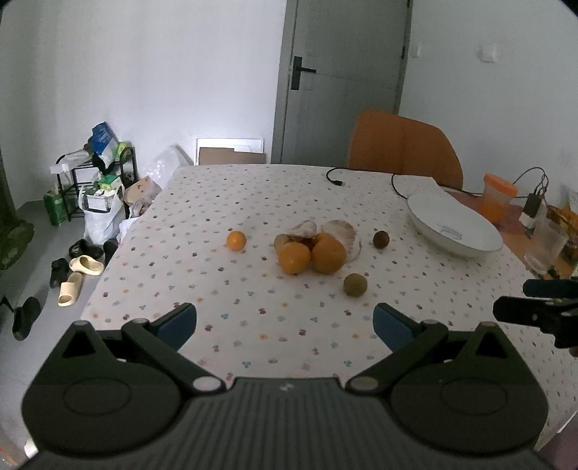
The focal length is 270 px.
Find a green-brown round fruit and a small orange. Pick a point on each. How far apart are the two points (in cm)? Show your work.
Green-brown round fruit: pixel (356, 283), depth ~ 28.5 cm
Small orange: pixel (293, 255), depth ~ 30.1 cm
Difference across the image ~ 7.4 cm
Depth difference = 30.1 - 28.5 = 1.6 cm
Total distance = sqrt(difference across the image**2 + depth difference**2) = sqrt(7.4**2 + 1.6**2) = 7.6 cm
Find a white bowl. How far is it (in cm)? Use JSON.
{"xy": [444, 221], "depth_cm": 46.8}
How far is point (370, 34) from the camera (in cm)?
134.2
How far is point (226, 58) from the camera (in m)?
1.377
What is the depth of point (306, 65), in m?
1.451
